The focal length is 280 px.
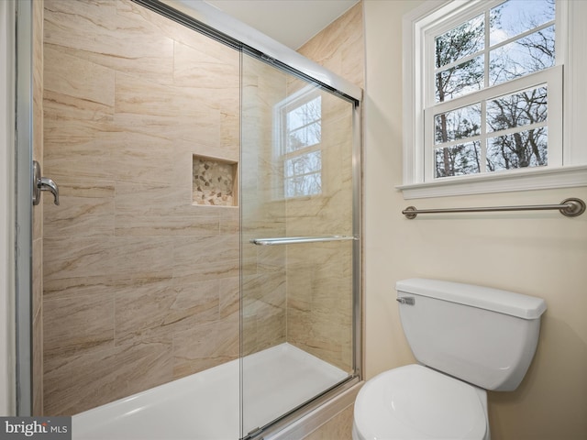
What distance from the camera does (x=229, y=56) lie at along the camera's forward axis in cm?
183

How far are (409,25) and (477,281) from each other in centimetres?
133

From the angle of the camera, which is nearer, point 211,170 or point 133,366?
point 133,366

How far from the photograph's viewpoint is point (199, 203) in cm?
177

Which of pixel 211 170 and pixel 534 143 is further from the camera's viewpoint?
pixel 211 170

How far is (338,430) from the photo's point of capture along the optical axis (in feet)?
4.49

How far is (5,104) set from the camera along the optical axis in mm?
663

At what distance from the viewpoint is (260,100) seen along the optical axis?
1205mm

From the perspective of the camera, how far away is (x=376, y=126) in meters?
1.64

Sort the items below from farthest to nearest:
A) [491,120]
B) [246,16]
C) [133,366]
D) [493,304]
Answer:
[246,16] → [133,366] → [491,120] → [493,304]

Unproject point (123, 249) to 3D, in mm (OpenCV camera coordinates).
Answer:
(-889, 156, 1474)

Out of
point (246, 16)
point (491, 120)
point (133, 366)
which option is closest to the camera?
point (491, 120)

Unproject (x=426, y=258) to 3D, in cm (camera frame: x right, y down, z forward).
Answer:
(66, 19, 141)

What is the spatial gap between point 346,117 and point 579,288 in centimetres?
128

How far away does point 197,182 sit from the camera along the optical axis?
1.78 m

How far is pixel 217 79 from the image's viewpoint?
1.78 metres

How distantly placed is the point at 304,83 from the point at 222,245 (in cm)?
107

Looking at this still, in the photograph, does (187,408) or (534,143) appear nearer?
(534,143)

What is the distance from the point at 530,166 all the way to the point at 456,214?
329mm

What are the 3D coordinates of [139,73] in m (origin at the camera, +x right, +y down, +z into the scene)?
(-0.82, -0.78, 1.51)

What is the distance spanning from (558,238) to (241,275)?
121cm

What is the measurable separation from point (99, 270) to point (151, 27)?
1.32 metres

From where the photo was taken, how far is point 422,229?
143 cm
